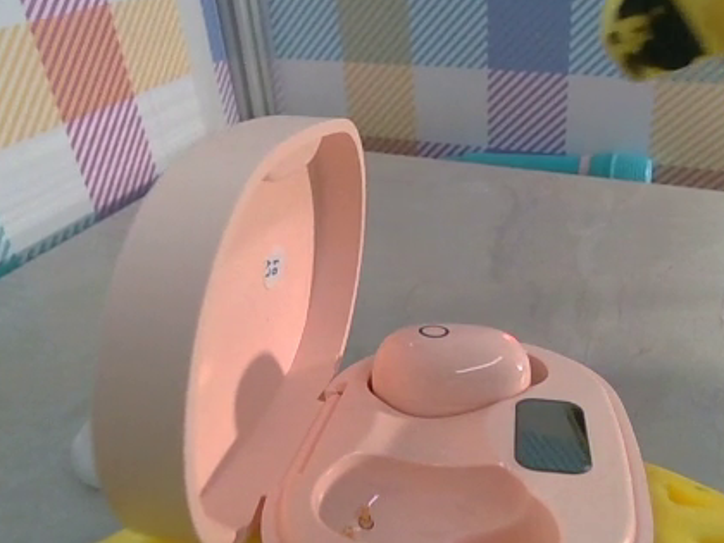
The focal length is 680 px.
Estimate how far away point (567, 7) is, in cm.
67.1
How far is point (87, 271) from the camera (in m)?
0.528
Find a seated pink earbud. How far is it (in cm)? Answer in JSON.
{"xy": [447, 366], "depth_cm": 8.6}
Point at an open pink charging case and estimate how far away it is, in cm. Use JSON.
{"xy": [433, 530], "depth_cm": 6.7}
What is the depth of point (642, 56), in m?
0.158
